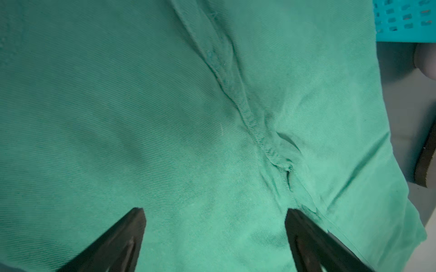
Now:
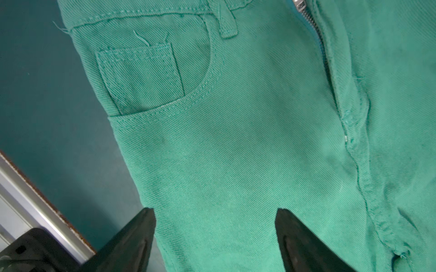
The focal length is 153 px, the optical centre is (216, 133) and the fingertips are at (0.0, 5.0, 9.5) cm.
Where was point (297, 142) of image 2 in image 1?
[171, 97]
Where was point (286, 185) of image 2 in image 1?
[175, 146]
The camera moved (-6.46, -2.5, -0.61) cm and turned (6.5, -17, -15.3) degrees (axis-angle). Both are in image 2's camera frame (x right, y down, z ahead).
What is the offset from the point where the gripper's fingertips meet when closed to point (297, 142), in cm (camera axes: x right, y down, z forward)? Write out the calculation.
Same point in image 1: (171, 97)
Lens distortion: small
Without the rotation = (171, 97) rotated by (-6.5, 17, 15.3) degrees = (226, 112)
Disparity in x = 226 - 297 = -71 px
Pixels from centre = 226 - 216 = 10 px
Depth = (focal length * move right - pixels from centre * move ahead) / disparity = (153 * (-6.46) - 10 * (-0.61)) / (-71) = (-988.38 - (-6.1)) / (-71) = -982.28 / (-71) = 13.8 cm
Right of the camera = (x - centre x) * depth / focal length = (297 - 216) * 13.8 / 153 = 7.3 cm
Down from the camera = (y - centre y) * depth / focal length = (142 - 133) * 13.8 / 153 = 0.8 cm
Offset = (right, down, depth) - fingertips = (7.3, 0.8, 13.8) - (0.0, 5.0, 9.5) = (7.3, -4.2, 4.3) cm
If I closed now, would that point be between the fingertips? no
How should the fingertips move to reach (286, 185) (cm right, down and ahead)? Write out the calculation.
Same point in image 1: (175, 146)
Lens distortion: small
Without the rotation = (175, 146) rotated by (-6.5, 17, 15.3) degrees = (216, 158)
Disparity in x = 216 - 286 = -70 px
Pixels from centre = 216 - 216 = 0 px
Depth = (focal length * move right - pixels from centre * move ahead) / disparity = (153 * (-6.46) - 0 * (-0.61)) / (-70) = (-988.38 - 0) / (-70) = -988.38 / (-70) = 14.1 cm
Right of the camera ~ 6.5 cm
Down from the camera ~ 4.5 cm
Offset = (right, down, depth) - fingertips = (6.5, 4.5, 14.1) - (0.0, 5.0, 9.5) = (6.5, -0.5, 4.6) cm
If I closed now, would that point be between the fingertips? no
